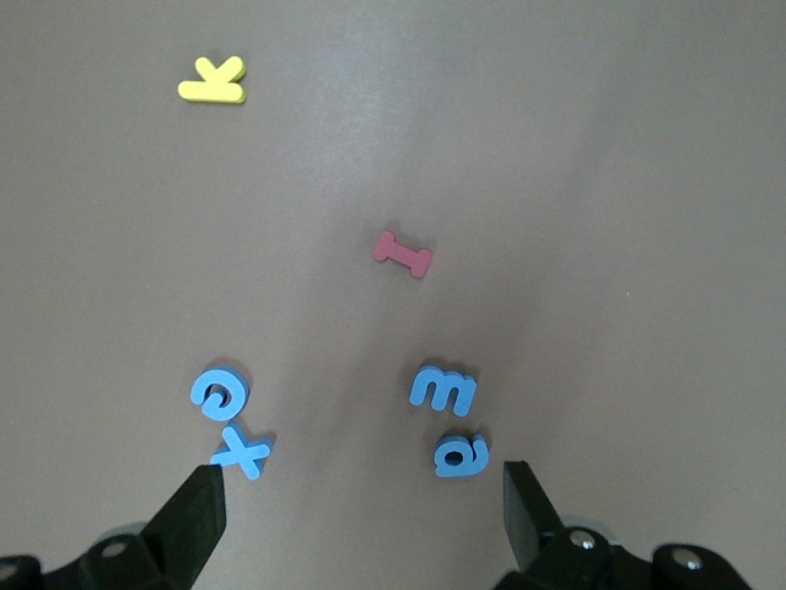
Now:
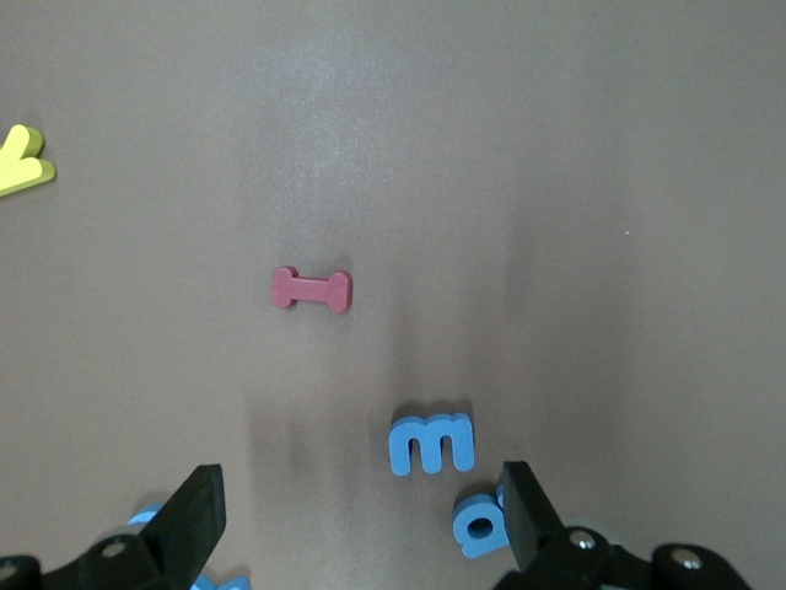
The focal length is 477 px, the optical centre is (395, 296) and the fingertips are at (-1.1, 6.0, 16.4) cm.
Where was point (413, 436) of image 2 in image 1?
[433, 380]
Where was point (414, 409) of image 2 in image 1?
[439, 363]
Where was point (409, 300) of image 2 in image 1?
[466, 286]
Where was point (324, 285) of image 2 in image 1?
[413, 255]
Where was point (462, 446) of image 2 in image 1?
[464, 399]
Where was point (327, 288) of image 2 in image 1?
[414, 257]
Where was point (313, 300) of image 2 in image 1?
[402, 263]
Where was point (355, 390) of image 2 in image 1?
[404, 335]
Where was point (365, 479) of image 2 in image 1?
[385, 400]
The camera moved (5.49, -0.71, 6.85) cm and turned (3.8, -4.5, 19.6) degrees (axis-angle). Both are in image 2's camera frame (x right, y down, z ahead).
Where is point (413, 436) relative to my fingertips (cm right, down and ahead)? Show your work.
In image 1: (433, 380)
Lens distortion: small
With the camera's turn undone = (433, 380) rotated by (-3.8, 4.5, -19.6) degrees = (503, 389)
Shift in x = 503 - 413 = 90 px
Pixels from centre = 503 - 395 = 108 px
Depth = (focal length * move right - pixels from centre * move ahead) / shift = (477 * 5.49 - 108 * 6.85) / 90 = (2618.73 - 739.8) / 90 = 1878.93 / 90 = 20.9 cm
Right of the camera = (x - centre x) * depth / focal length = (413 - 395) * 20.9 / 477 = 0.8 cm
Down from the camera = (y - centre y) * depth / focal length = (436 - 296) * 20.9 / 477 = 6.1 cm
From the fingertips = (right, down, depth) - fingertips = (0.8, 6.1, 20.9) - (-1.1, 6.0, 16.4) = (1.9, 0.1, 4.5) cm
If I closed now, would that point be between the fingertips? no
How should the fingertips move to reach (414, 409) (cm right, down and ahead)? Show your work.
In image 1: (439, 363)
Lens distortion: small
With the camera's turn undone = (439, 363) rotated by (-3.8, 4.5, -19.6) degrees = (503, 370)
Shift in x = 503 - 414 = 89 px
Pixels from centre = 503 - 395 = 108 px
Depth = (focal length * move right - pixels from centre * move ahead) / shift = (477 * 5.49 - 108 * 6.85) / 89 = (2618.73 - 739.8) / 89 = 1878.93 / 89 = 21.1 cm
Right of the camera = (x - centre x) * depth / focal length = (414 - 395) * 21.1 / 477 = 0.8 cm
Down from the camera = (y - centre y) * depth / focal length = (409 - 296) * 21.1 / 477 = 5.0 cm
From the fingertips = (right, down, depth) - fingertips = (0.8, 5.0, 21.1) - (-1.1, 6.0, 16.4) = (1.9, -1.0, 4.7) cm
If I closed now, would that point be between the fingertips? no
